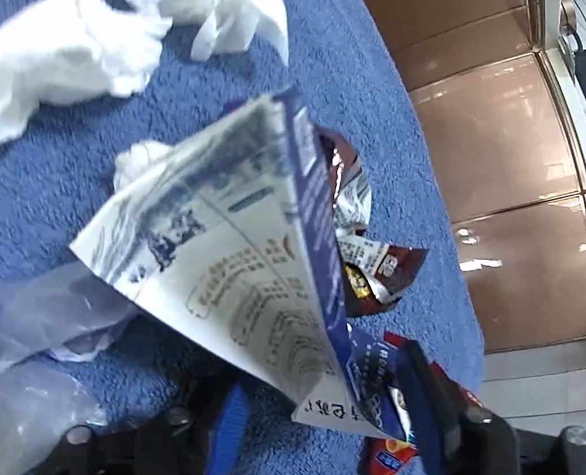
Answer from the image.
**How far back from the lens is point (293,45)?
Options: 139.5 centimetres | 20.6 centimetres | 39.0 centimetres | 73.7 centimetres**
20.6 centimetres

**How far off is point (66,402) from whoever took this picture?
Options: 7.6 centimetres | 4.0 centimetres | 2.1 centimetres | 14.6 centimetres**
7.6 centimetres

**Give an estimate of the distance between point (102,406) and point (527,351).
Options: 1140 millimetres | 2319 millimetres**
1140 millimetres

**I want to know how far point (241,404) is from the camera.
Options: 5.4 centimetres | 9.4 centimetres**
9.4 centimetres

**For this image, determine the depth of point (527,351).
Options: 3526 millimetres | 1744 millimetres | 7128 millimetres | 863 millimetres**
863 millimetres

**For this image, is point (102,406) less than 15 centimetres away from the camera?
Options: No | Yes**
Yes

